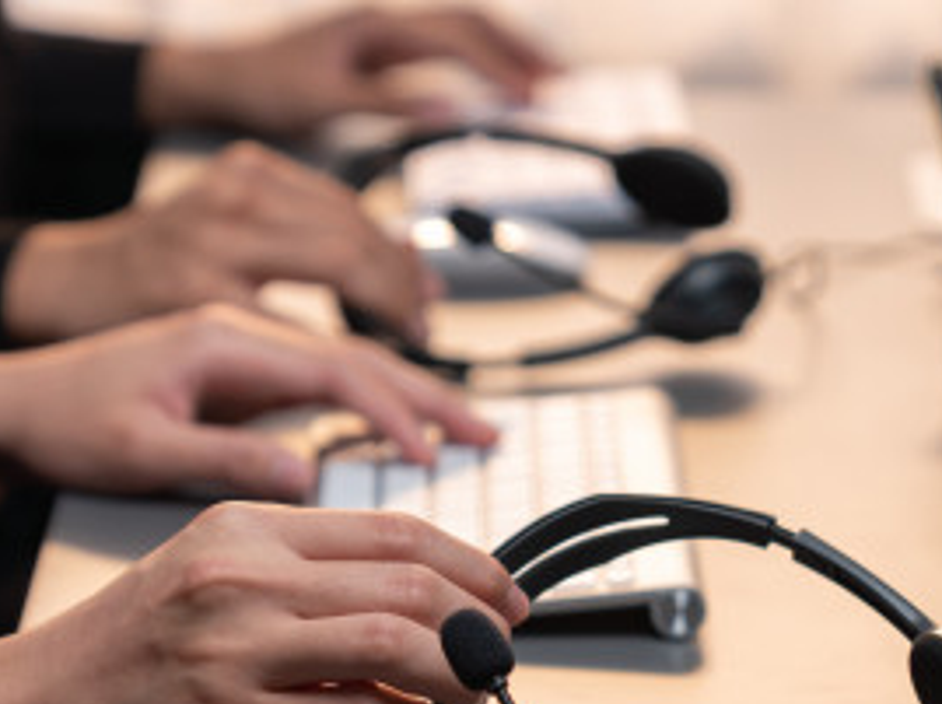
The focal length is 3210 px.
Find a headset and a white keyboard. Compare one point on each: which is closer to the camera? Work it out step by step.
Headset: pixel (656, 197), depth ≈ 143.6 cm
White keyboard: pixel (541, 485), depth ≈ 113.4 cm
Comparison: 113.4 < 143.6
Answer: white keyboard
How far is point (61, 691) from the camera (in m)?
0.938
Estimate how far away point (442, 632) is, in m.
0.894
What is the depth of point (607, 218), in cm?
152.1
